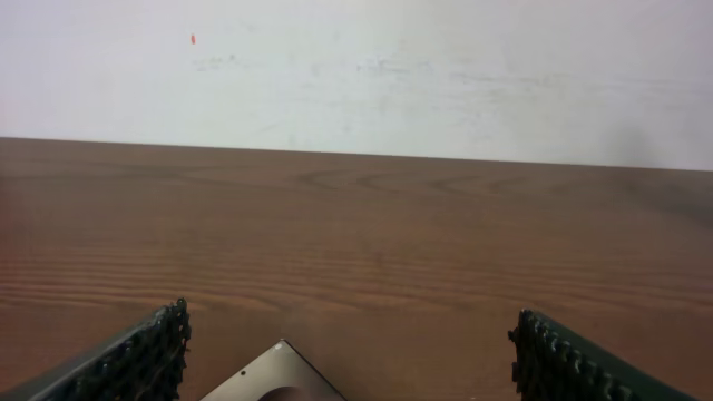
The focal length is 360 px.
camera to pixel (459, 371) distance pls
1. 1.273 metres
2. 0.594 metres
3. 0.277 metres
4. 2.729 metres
3
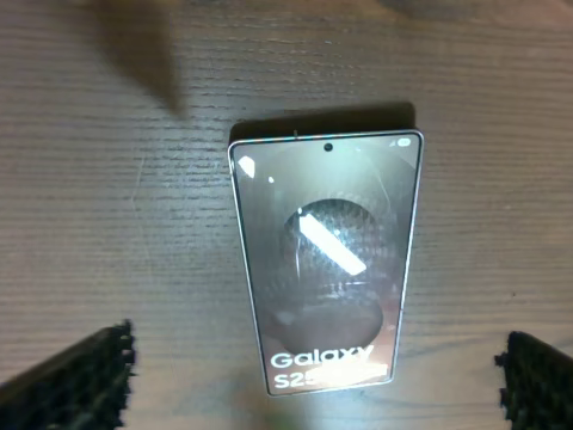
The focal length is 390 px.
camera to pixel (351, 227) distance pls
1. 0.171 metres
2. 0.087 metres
1
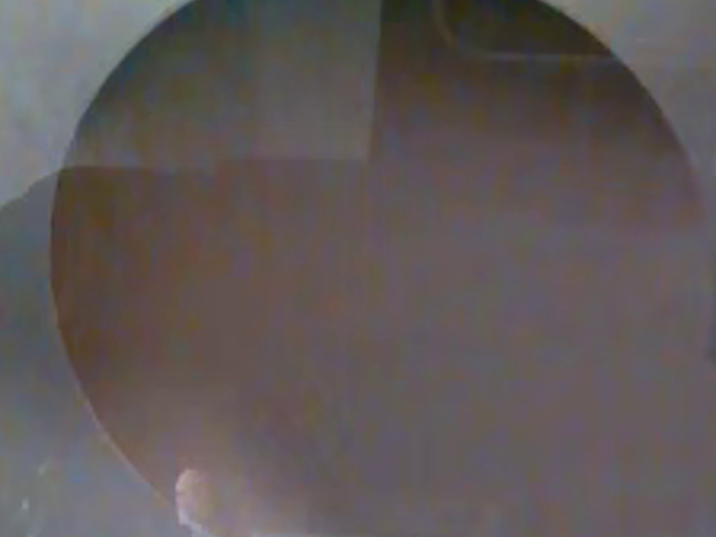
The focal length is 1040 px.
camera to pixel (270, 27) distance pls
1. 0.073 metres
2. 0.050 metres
1
